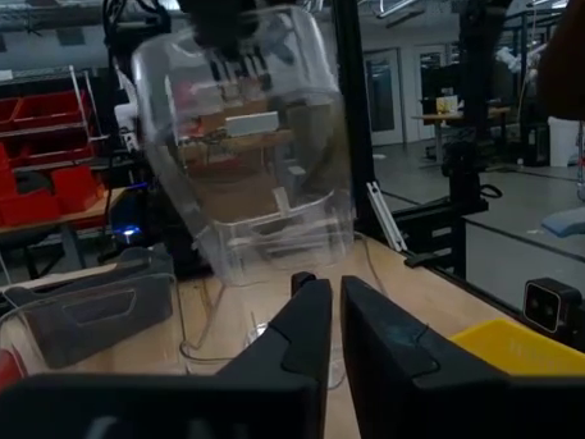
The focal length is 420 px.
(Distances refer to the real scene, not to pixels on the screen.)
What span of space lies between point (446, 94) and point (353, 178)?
4.116 meters

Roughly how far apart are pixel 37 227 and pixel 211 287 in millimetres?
1793

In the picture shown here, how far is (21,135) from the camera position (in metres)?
3.466

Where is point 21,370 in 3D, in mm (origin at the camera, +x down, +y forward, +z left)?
(178, 488, 319)

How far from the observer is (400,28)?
14.199ft

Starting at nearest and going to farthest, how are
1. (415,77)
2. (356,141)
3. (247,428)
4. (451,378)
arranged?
1. (247,428)
2. (451,378)
3. (356,141)
4. (415,77)

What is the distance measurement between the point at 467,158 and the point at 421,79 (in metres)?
4.003

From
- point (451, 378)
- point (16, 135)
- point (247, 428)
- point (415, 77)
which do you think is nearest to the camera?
point (247, 428)

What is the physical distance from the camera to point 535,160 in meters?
4.233

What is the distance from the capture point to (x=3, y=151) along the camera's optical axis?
1983 mm

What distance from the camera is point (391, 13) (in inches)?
169.64

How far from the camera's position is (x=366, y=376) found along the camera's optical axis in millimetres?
80

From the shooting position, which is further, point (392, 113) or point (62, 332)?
point (392, 113)

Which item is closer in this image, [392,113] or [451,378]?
[451,378]

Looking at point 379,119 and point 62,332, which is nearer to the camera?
point 62,332

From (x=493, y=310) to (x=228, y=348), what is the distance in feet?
1.044

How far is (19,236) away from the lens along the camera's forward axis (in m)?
2.122

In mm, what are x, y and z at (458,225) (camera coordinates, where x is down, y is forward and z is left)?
(13, 839, -342)

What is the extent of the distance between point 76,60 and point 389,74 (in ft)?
10.829

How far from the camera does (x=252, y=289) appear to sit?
640 mm

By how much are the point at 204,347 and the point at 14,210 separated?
1950 mm

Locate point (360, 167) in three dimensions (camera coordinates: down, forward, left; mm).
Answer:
(-97, 768, -126)

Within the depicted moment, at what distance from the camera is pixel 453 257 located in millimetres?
836
